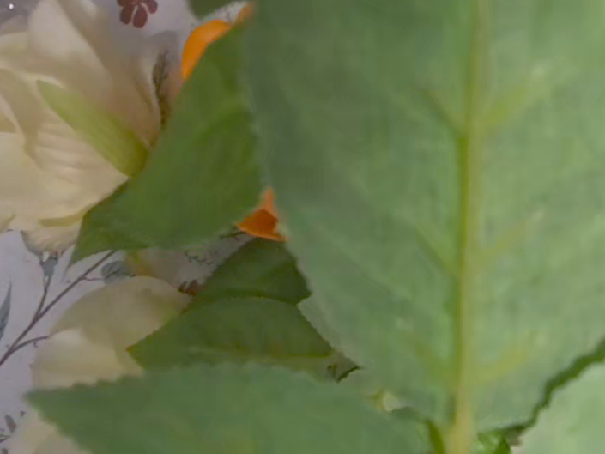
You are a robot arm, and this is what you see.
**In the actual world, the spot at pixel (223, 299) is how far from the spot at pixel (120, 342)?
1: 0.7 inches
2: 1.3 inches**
2

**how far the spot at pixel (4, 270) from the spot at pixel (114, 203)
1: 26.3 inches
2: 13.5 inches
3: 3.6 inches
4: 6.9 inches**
3

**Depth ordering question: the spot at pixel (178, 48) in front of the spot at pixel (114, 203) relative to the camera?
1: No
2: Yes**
1

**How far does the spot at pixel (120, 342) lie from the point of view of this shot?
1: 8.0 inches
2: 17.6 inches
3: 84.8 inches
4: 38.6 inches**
1

